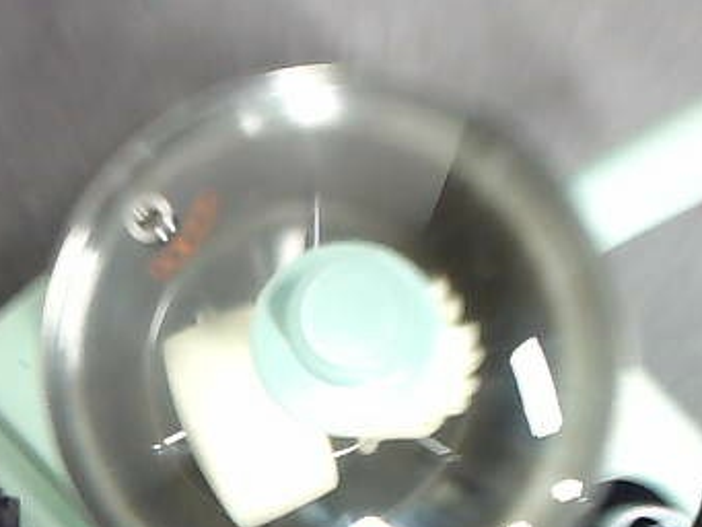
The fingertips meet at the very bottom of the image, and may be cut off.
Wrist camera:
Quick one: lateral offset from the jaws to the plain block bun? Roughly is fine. left by 4 cm
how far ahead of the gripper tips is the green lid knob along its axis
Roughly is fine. roughly 9 cm
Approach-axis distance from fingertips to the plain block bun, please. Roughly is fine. roughly 13 cm
